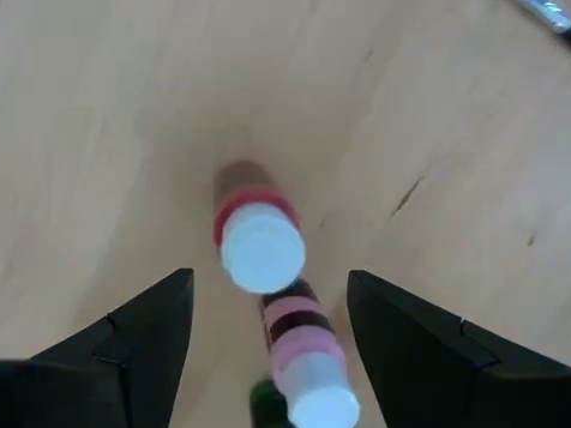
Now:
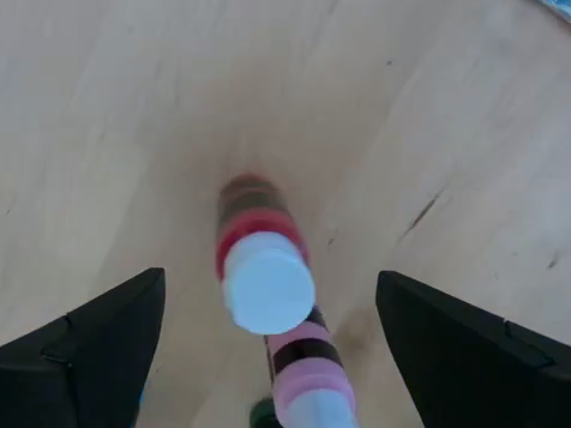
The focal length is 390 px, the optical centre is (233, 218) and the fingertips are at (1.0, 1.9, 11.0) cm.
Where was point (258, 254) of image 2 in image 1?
[254, 219]
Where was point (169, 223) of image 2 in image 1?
[168, 209]
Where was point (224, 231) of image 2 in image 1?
[221, 204]
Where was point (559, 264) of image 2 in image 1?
[536, 242]
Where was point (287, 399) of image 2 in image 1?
[283, 362]
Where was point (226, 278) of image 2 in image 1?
[224, 244]
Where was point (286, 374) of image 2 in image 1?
[282, 341]
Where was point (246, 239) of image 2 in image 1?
[242, 209]
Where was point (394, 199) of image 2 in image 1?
[380, 182]
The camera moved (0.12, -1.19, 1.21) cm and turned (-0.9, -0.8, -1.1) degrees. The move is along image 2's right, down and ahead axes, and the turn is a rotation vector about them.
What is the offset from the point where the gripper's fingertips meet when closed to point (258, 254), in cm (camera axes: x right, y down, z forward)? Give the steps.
Same point in image 1: (254, 219)
Lens distortion: small
Corrected for the turn = (254, 219) rotated by (0.9, 0.8, 1.1) degrees = (260, 213)
Disparity in y = 213 - 254 = -41 px
Pixels from centre = 213 - 218 = -5 px
Depth = (focal length · move down - pixels from centre · move ahead) / disparity = (390 · (-1.19) - (-5) · 1.21) / (-41) = (-464.1 - (-6.05)) / (-41) = -458.05 / (-41) = 11.2 cm
Right of the camera = (x - centre x) · depth / focal length = (258 - 233) · 11.2 / 390 = 0.7 cm
Down from the camera = (y - centre y) · depth / focal length = (254 - 218) · 11.2 / 390 = 1.0 cm
From the fingertips = (right, down, depth) - fingertips = (0.7, 1.0, 11.2) - (1.0, 1.9, 11.0) = (-0.3, -0.9, 0.2) cm
Between the fingers? maybe
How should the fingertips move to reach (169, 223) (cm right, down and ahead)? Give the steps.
Same point in image 1: (168, 209)
Lens distortion: small
Corrected for the turn = (168, 209) rotated by (0.9, 0.8, 1.1) degrees = (174, 202)
Disparity in y = 202 - 223 = -21 px
Pixels from centre = 202 - 218 = -16 px
Depth = (focal length · move down - pixels from centre · move ahead) / disparity = (390 · (-1.19) - (-16) · 1.21) / (-21) = (-464.1 - (-19.36)) / (-21) = -444.74 / (-21) = 21.2 cm
Right of the camera = (x - centre x) · depth / focal length = (169 - 233) · 21.2 / 390 = -3.5 cm
Down from the camera = (y - centre y) · depth / focal length = (223 - 218) · 21.2 / 390 = 0.3 cm
From the fingertips = (right, down, depth) - fingertips = (-3.5, 0.3, 21.2) - (1.0, 1.9, 11.0) = (-4.5, -1.6, 10.2) cm
Between the fingers? no
